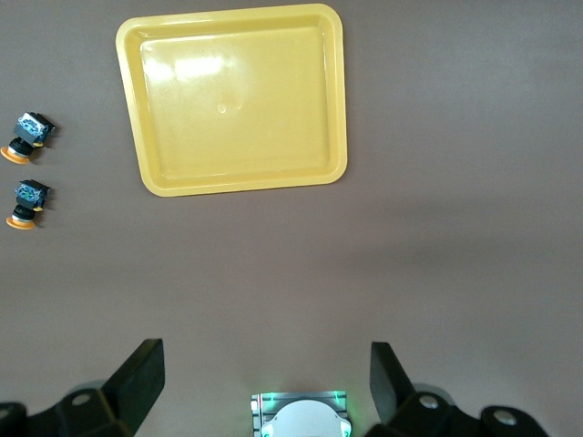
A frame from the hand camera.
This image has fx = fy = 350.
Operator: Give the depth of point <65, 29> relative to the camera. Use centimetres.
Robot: roughly 53.2 centimetres
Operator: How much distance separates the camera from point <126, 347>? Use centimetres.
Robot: roughly 68.7 centimetres
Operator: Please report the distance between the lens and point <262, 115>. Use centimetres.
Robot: roughly 57.5 centimetres
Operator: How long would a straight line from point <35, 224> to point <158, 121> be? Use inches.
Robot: roughly 11.4 inches
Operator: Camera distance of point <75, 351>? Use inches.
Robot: roughly 27.1 inches
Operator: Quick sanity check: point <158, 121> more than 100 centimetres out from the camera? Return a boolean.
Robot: false
